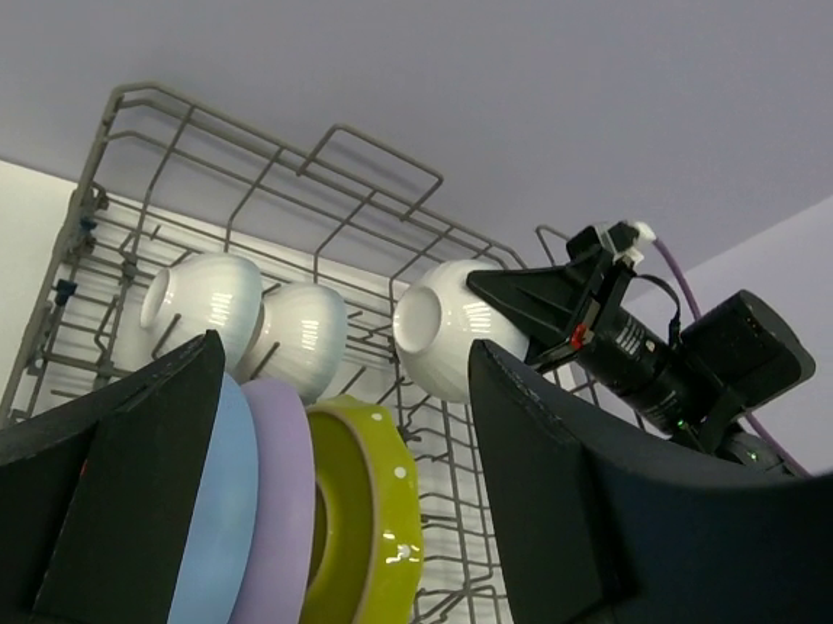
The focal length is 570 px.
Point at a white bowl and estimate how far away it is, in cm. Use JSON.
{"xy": [441, 315], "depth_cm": 41.7}
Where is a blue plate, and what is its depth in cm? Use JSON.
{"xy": [221, 526], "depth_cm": 26.4}
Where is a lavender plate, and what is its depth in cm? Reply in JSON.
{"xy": [273, 589], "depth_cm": 26.2}
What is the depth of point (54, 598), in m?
0.07
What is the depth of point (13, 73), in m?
0.46
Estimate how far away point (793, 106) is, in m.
0.57
